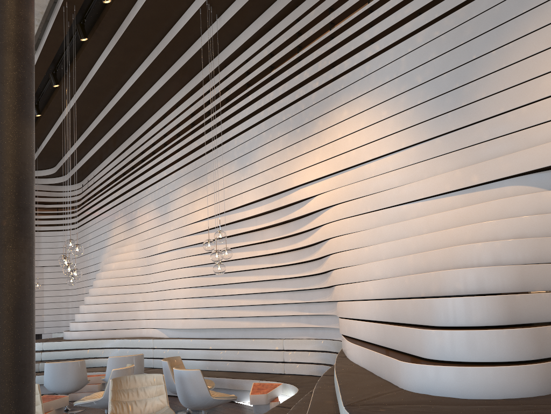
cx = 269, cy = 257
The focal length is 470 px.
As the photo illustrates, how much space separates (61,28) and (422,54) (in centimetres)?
593

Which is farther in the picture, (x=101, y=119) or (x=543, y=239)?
(x=101, y=119)

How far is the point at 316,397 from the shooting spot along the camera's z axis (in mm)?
3614

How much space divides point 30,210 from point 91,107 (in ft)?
26.9

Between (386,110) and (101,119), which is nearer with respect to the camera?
(386,110)

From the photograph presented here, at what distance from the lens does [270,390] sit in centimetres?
598

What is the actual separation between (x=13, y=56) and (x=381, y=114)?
335 cm

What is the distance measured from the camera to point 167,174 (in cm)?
899

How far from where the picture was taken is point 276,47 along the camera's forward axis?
6.38 meters

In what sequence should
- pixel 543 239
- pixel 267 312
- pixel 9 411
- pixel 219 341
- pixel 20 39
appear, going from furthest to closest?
1. pixel 219 341
2. pixel 267 312
3. pixel 543 239
4. pixel 20 39
5. pixel 9 411

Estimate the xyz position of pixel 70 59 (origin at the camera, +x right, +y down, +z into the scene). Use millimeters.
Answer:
(-3653, -3650, 8700)

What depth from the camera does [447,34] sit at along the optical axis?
4.22 m

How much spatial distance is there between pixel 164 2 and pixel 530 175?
5.55 metres

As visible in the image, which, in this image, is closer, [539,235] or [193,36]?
[539,235]

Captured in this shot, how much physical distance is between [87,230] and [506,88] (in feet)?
38.2

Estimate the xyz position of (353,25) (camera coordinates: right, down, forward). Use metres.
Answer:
(0.91, -2.52, 5.15)

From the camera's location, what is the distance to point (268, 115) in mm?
6390

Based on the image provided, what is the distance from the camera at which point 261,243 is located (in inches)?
274

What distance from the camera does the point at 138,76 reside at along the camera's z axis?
335 inches

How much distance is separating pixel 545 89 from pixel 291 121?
10.0 ft

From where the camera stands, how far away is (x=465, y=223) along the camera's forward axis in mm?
3859

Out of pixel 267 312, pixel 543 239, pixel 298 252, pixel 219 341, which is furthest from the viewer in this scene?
pixel 219 341

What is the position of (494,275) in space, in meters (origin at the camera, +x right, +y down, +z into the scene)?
(1.40, 0.11, 2.97)
